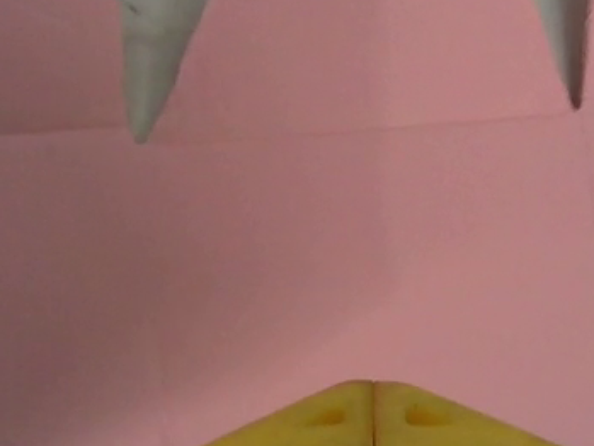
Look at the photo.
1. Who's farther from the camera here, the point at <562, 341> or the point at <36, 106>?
point at <562, 341>
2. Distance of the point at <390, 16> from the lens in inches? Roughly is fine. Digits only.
6
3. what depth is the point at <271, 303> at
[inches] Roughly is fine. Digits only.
5
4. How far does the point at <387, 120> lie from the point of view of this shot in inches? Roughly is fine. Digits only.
6
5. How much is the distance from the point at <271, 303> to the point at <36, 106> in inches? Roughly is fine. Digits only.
2
